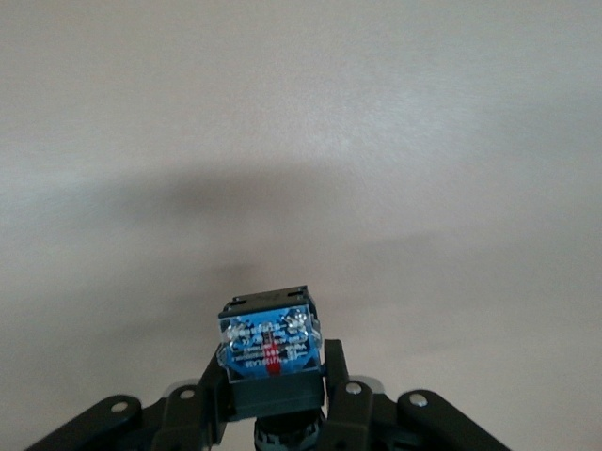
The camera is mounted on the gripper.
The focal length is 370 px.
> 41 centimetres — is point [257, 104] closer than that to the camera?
Yes.
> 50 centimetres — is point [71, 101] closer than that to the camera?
Yes.
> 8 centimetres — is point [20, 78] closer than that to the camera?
No.
